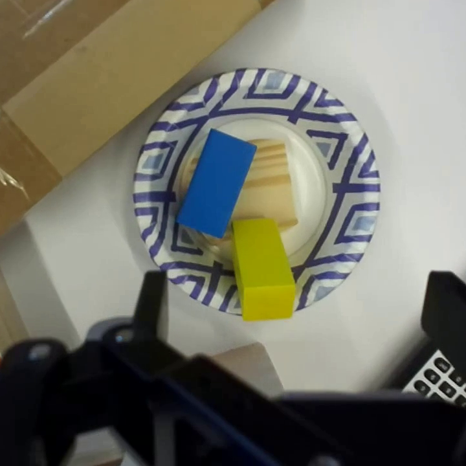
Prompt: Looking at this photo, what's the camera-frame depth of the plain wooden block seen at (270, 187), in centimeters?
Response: 31.0

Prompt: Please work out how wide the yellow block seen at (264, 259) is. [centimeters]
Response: 3.1

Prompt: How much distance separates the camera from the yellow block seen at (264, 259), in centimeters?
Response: 27.6

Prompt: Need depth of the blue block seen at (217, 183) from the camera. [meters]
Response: 0.280

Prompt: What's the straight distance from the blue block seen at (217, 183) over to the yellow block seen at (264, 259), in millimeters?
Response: 52

